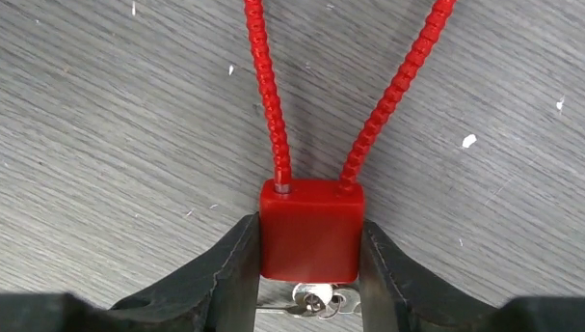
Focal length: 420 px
the red padlock at (x=310, y=228) range from camera - 13.2 centimeters
camera depth of the point at (x=2, y=87) - 15.0 centimeters
the point at (x=264, y=92) depth value - 12.5 centimeters
farther one between the point at (x=395, y=10) and the small silver key at (x=322, y=301) - the small silver key at (x=322, y=301)
the red padlock at (x=310, y=228) ↔ the small silver key at (x=322, y=301) distance - 4.3 centimeters
less depth (the point at (x=241, y=18) vs the point at (x=35, y=177)) - the point at (x=241, y=18)
